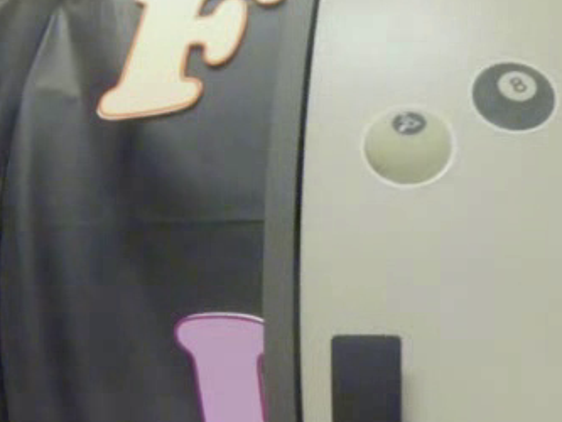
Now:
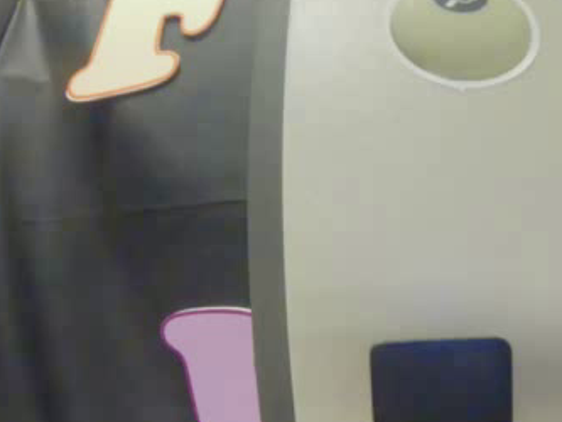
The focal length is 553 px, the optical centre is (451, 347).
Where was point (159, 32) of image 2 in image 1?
[184, 59]
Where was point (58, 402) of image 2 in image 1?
[75, 391]
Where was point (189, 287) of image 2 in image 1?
[203, 294]
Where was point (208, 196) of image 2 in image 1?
[225, 214]
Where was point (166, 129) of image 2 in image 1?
[188, 149]
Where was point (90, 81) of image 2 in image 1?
[119, 102]
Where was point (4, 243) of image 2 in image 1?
[34, 245]
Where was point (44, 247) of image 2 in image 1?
[72, 250]
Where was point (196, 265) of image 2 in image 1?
[210, 275]
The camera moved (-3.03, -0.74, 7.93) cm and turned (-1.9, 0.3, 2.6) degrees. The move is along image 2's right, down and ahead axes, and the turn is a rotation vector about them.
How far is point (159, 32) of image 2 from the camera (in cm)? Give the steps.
Same point in image 1: (184, 59)
Lens distortion: too large to triangulate
Depth by eye ≈ 55.8 cm
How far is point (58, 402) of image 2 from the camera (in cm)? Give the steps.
Same point in image 1: (75, 391)
Lens distortion: too large to triangulate
Depth by eye ≈ 58.5 cm
